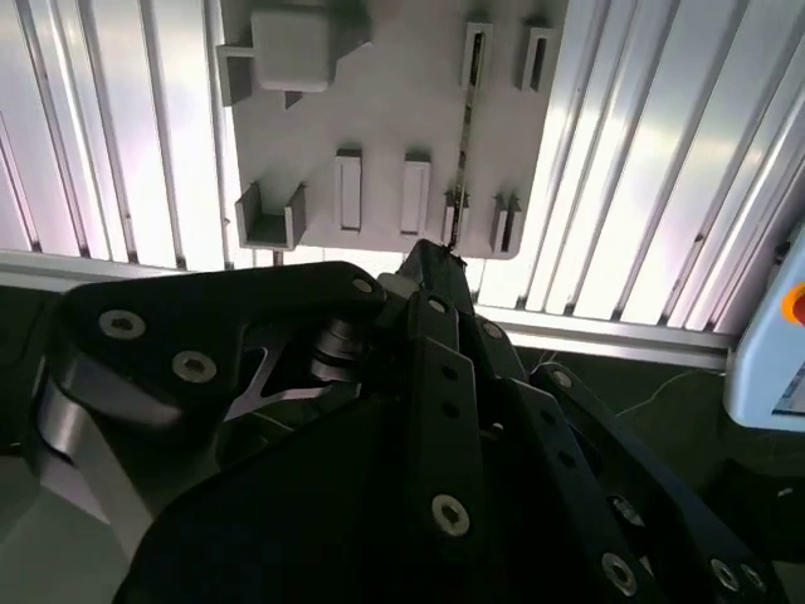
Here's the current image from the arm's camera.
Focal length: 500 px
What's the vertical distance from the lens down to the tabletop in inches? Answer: 13.8 inches
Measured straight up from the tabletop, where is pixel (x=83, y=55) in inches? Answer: 0.0 inches
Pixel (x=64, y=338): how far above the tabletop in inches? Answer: 11.7 inches
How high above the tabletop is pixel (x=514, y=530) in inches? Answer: 11.9 inches
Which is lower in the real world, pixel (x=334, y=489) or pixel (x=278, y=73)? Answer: Pixel (x=278, y=73)
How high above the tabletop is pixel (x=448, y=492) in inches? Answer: 12.0 inches
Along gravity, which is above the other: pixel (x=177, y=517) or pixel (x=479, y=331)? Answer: Pixel (x=177, y=517)
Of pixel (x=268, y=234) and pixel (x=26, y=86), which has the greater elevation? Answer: Pixel (x=268, y=234)
